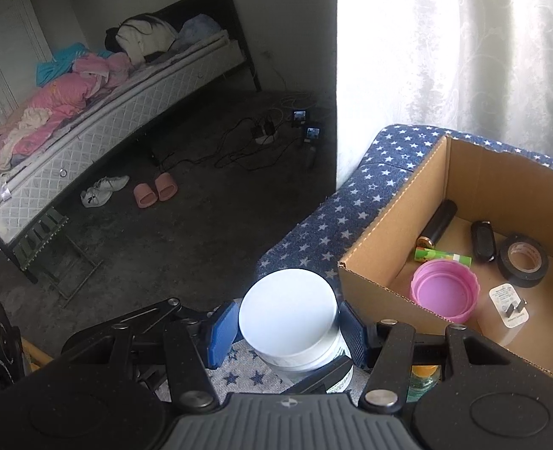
Comparing how far the star-printed blue cloth @ (313, 226) and the box @ (381, 235) are from the camera, the farther is the star-printed blue cloth.
The picture puts the spot at pixel (295, 448) at a depth of 4.4cm.
Of the spot at pixel (58, 219) and the glossy pink plastic lid @ (445, 288), the camera is farther from the spot at pixel (58, 219).
Of the spot at pixel (56, 144) and the spot at pixel (462, 433), the one in front from the camera's view is the spot at pixel (462, 433).
